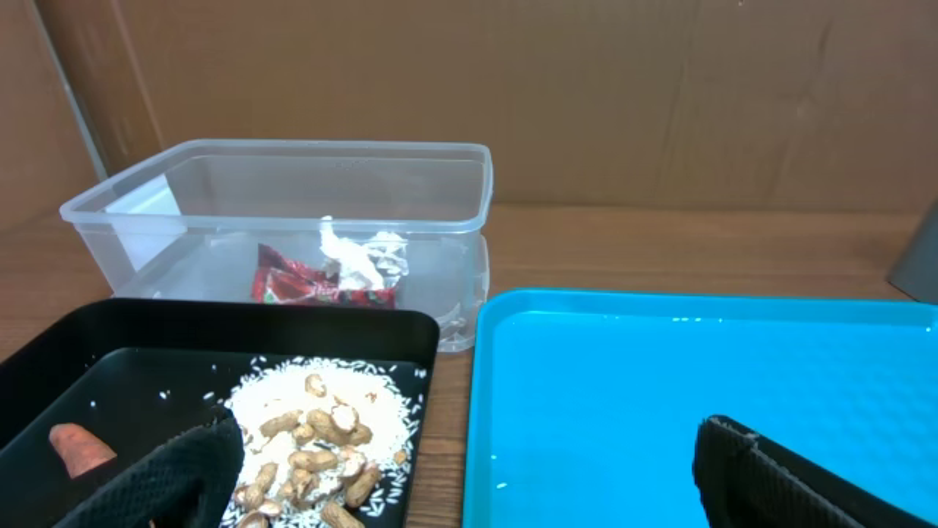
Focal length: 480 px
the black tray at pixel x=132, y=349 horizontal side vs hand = left
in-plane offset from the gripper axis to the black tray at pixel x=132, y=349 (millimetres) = left by 259 and down by 144
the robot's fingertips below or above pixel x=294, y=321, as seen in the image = below
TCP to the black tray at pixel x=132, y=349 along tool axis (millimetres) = 224
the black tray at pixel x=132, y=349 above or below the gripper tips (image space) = above
